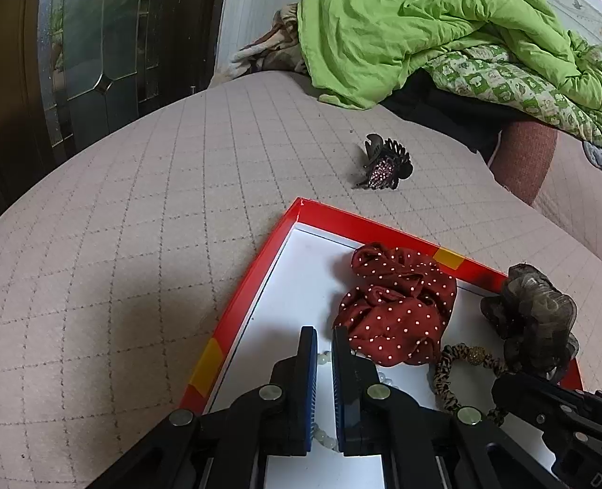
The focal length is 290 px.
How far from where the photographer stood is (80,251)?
0.17 metres

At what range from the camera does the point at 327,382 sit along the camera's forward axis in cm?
14.2

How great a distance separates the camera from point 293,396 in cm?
7.7

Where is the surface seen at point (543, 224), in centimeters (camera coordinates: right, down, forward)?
(42.7, -4.3, 38.1)

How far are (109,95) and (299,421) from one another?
2.642ft

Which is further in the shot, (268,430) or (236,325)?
(236,325)

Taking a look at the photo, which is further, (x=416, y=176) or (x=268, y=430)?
(x=416, y=176)

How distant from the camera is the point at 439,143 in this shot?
436 mm

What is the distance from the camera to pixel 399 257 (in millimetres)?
179

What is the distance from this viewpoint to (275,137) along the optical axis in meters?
0.34

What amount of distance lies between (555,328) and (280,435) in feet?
0.54

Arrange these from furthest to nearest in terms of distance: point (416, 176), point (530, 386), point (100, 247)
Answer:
point (416, 176) > point (100, 247) > point (530, 386)

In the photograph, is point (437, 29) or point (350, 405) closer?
point (350, 405)

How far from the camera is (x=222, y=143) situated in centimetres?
31.3

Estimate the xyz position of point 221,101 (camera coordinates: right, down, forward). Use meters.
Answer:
(-0.130, -0.227, 0.408)

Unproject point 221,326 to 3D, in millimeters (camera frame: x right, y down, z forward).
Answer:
(-38, 38, 127)

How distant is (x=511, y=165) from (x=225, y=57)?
35.31 inches

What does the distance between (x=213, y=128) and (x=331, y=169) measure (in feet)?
0.53

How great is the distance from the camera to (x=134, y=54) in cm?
53.8

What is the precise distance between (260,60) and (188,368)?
630mm

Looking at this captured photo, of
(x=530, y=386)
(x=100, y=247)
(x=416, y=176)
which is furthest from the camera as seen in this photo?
(x=416, y=176)

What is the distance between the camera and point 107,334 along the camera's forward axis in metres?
0.14
